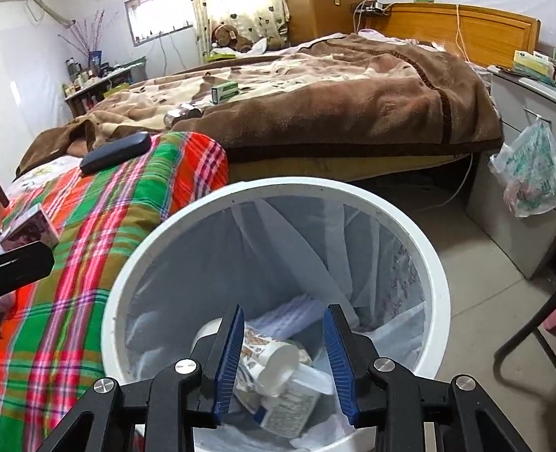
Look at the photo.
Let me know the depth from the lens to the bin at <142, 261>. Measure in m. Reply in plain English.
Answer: In camera coordinates, the bin at <142, 261> has a depth of 0.214 m.
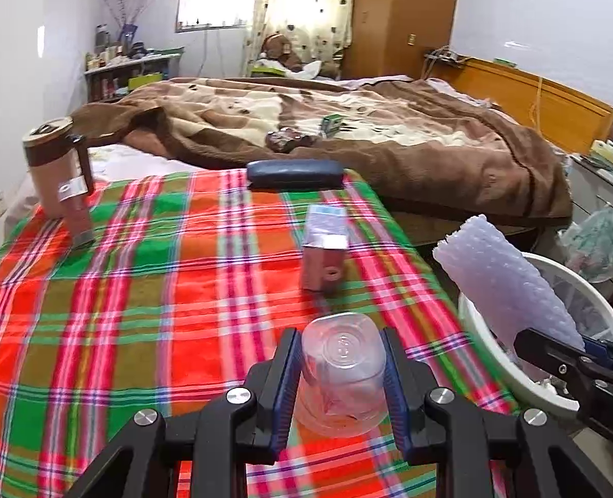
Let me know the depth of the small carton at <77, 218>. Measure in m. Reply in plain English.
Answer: In camera coordinates, the small carton at <77, 218> has a depth of 0.301 m.
